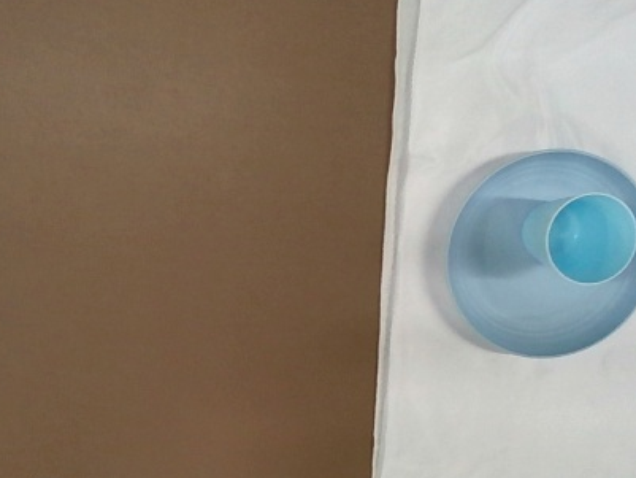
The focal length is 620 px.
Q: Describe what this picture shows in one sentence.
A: A light blue cup stands on a blue plate on a white cloth, next to a plain brown surface.
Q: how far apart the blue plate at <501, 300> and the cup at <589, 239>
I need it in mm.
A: 96 millimetres.
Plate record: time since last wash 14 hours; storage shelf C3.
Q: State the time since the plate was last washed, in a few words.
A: 14 hours
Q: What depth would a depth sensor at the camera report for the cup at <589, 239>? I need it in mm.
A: 561 millimetres.
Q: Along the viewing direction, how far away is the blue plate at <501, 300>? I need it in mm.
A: 600 millimetres.
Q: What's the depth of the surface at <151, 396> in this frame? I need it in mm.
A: 609 millimetres.
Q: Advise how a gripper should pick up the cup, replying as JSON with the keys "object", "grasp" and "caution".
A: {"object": "cup", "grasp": "pinch the rim from above with one finger inside and one outside", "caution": "grip gently and lift straight up so the plate isn't disturbed"}
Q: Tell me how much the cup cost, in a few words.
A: Can't tell from the photo.
